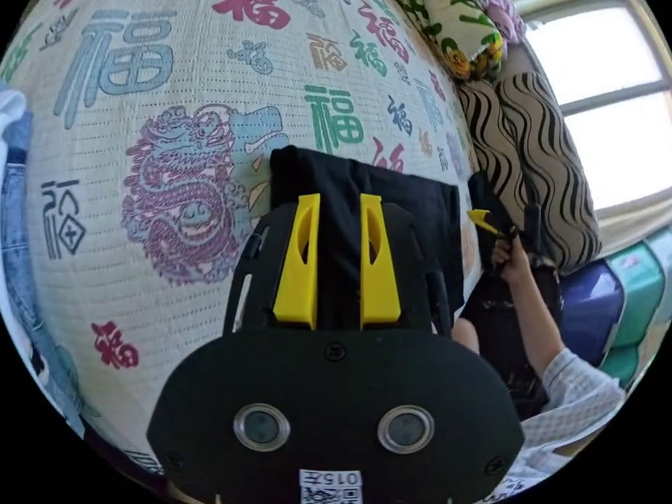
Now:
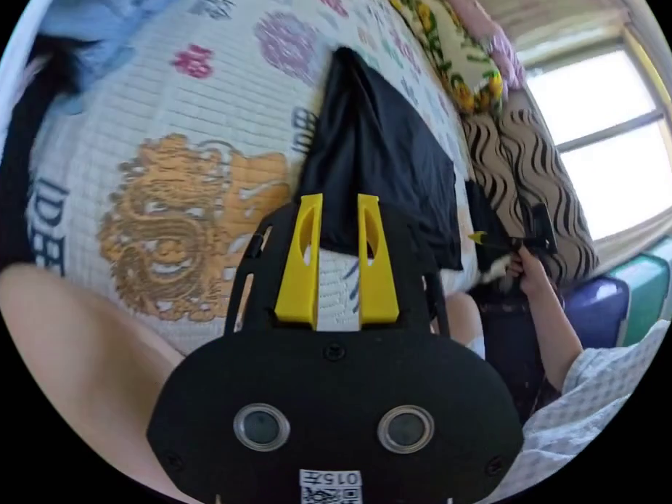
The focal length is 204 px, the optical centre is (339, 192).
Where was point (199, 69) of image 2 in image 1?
[126, 354]
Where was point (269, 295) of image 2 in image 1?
on the gripper
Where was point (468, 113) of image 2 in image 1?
[463, 79]
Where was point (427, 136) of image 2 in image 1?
[427, 193]
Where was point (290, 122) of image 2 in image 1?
hidden
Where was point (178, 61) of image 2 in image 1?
[104, 354]
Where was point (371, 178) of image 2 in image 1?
hidden
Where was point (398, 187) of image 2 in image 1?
hidden
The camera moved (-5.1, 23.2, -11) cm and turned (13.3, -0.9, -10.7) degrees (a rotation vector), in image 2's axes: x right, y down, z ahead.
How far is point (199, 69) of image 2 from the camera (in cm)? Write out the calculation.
In image 1: (126, 354)
Lens distortion: too large to triangulate
Depth by eye ≈ 15.4 cm
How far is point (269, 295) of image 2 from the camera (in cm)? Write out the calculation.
In image 1: it moves with the camera, so can't triangulate
Depth by eye ≈ 6.6 cm
